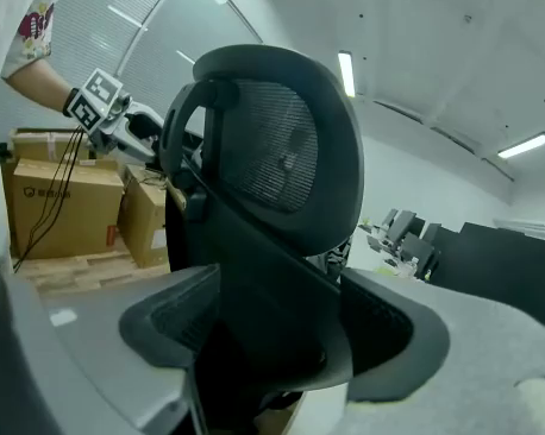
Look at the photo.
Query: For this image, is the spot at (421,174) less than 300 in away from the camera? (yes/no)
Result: Yes
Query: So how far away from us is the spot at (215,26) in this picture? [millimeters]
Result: About 1062 mm
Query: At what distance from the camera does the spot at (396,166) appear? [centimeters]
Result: About 300 cm
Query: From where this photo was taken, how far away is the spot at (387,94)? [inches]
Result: About 103 in
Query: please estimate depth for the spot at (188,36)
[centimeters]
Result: About 97 cm
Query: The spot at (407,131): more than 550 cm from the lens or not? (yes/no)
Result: No
